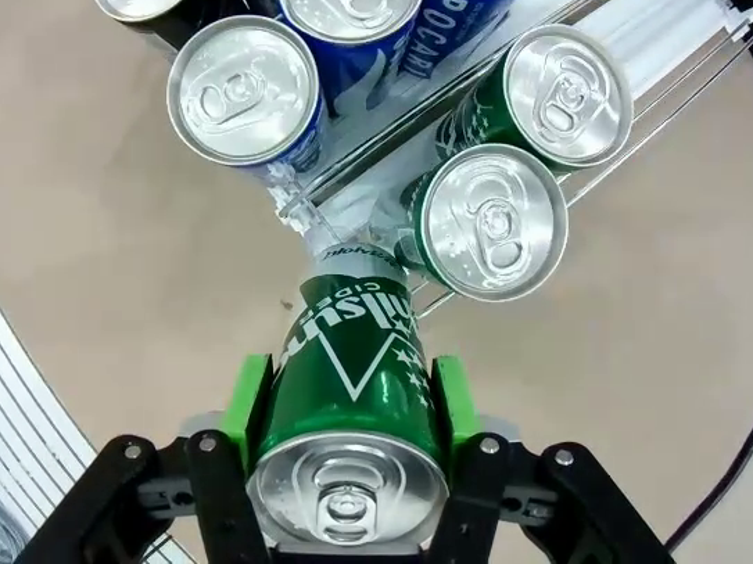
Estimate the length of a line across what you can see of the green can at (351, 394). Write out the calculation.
Real size ≈ 4.0 cm
Endpoints: (269, 400), (428, 389)
Apparent size = √((428 − 269)² + (400 − 389)²) = 159 px
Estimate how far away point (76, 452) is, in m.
0.463
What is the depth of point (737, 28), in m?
0.276
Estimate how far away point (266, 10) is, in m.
0.229
